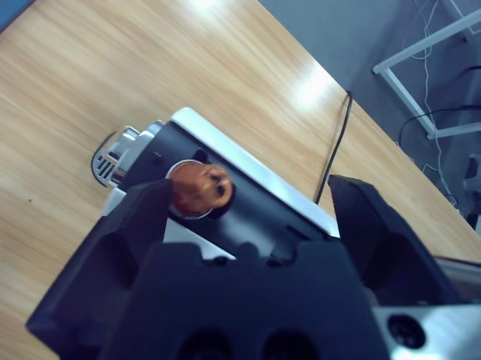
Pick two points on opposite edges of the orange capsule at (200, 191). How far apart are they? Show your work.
Actual span ≈ 3.4 cm
Opposite edges: (196, 160), (204, 216)
Span in the image = √((204 - 196)² + (216 - 160)²) = 57 px
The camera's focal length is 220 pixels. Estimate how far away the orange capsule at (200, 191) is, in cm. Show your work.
Distance from the camera = focal length × actual span / span in the image = 220 × 3.4 / 57 = 13.1 cm
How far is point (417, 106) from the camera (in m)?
1.622
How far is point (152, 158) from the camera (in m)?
0.130
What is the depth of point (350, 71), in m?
1.444
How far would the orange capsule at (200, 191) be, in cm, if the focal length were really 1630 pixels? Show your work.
Distance from the camera = focal length × actual span / span in the image = 1630 × 3.4 / 57 = 97.2 cm
